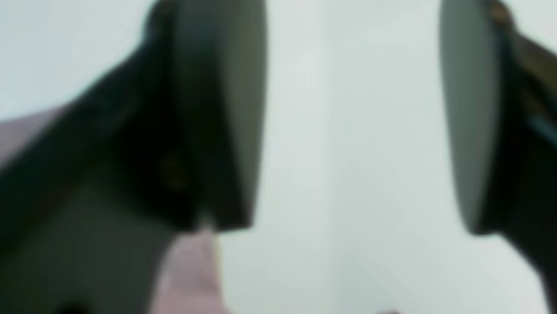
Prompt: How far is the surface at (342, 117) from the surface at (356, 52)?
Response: Straight line: 1.4in.

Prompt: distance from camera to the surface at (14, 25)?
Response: It's roughly 11.1in from the lens.

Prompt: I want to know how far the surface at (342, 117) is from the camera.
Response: Depth: 10.5in.

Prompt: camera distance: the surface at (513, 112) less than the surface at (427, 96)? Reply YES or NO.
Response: YES

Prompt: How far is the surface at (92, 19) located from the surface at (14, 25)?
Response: Straight line: 1.3in.

